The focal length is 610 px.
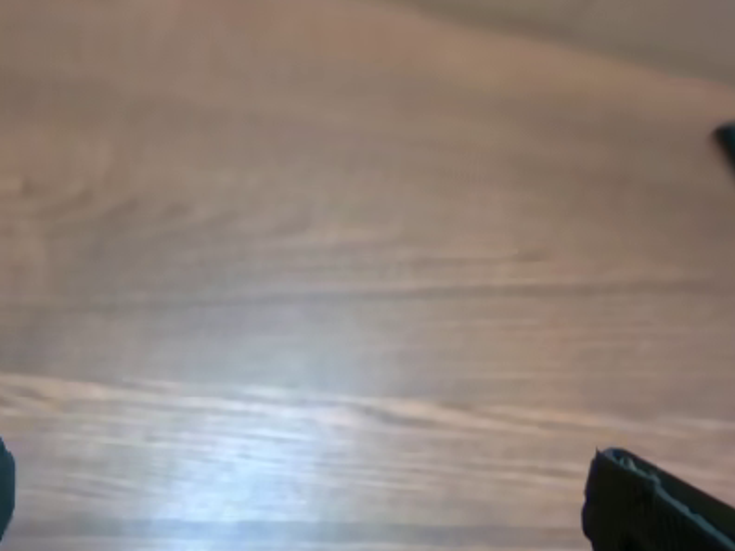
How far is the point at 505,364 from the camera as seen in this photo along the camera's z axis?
0.423 metres

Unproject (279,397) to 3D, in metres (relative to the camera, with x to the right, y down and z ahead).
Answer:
(-0.053, 0.072, 0.354)

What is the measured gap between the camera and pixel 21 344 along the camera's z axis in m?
0.311

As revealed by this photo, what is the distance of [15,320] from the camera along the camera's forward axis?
315 millimetres

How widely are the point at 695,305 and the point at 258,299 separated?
1.180ft

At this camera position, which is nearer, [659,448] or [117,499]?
[117,499]

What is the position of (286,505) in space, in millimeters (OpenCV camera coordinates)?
(-45, 126, 330)

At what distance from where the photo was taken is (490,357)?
0.421 metres

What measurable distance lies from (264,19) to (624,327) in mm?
373

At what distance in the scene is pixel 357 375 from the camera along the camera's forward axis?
0.379 metres

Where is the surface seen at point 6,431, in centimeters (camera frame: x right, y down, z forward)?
(-18.5, 8.0, 29.1)

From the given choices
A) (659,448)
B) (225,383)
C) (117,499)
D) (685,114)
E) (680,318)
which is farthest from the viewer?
(685,114)

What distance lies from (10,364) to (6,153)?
0.454ft

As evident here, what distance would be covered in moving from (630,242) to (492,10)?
10.11 inches

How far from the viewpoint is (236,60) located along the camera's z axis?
17.87 inches

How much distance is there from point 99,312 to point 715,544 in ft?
1.069

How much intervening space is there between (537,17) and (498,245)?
277 millimetres

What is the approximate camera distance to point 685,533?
0.254 ft

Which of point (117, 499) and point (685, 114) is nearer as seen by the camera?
point (117, 499)

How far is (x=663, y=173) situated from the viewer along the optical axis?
1.894 ft

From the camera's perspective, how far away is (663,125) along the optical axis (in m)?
0.612

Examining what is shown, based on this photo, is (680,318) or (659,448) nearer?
(659,448)

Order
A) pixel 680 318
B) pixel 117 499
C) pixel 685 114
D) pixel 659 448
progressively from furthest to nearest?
pixel 685 114, pixel 680 318, pixel 659 448, pixel 117 499
